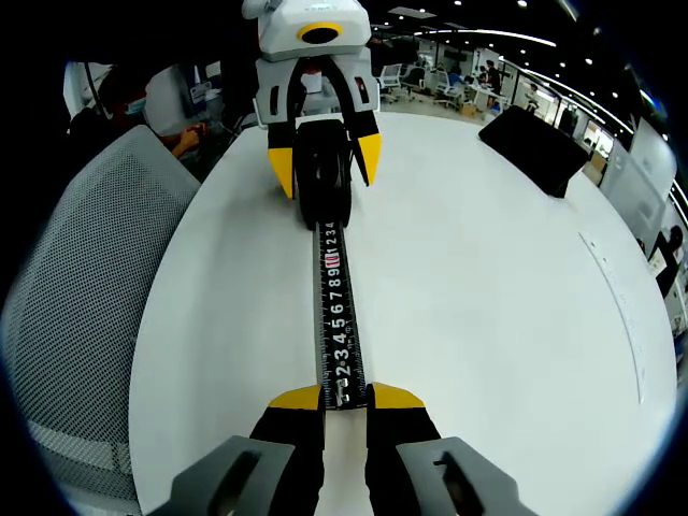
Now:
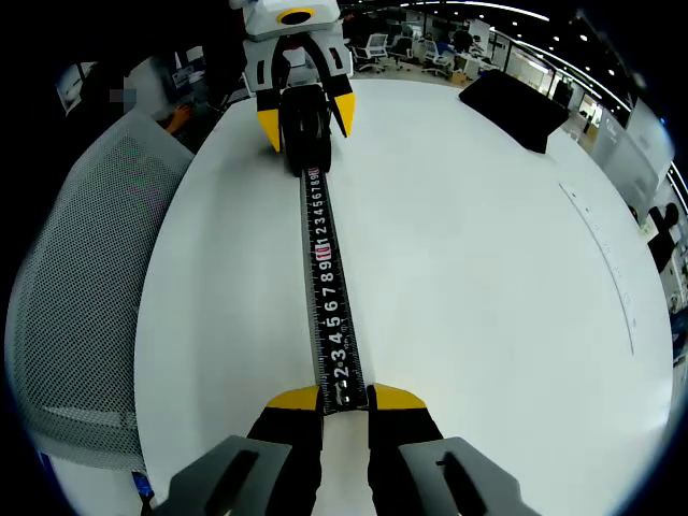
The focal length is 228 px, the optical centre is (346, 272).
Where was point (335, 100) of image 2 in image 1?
[359, 141]
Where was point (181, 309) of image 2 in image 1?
[180, 370]
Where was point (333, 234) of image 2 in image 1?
[352, 309]
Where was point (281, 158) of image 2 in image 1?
[293, 205]
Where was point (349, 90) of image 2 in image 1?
[375, 131]
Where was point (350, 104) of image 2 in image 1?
[376, 148]
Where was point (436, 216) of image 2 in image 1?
[463, 285]
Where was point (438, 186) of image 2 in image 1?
[464, 247]
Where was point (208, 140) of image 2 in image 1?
[216, 168]
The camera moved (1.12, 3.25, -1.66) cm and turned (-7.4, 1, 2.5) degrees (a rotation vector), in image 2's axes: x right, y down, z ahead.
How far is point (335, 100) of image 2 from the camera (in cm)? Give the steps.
Match in image 1: (359, 141)
Lens distortion: too large to triangulate
Estimated depth: about 17.9 cm
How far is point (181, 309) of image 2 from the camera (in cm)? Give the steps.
Match in image 1: (180, 370)
Lens distortion: too large to triangulate
Estimated depth: about 15.1 cm
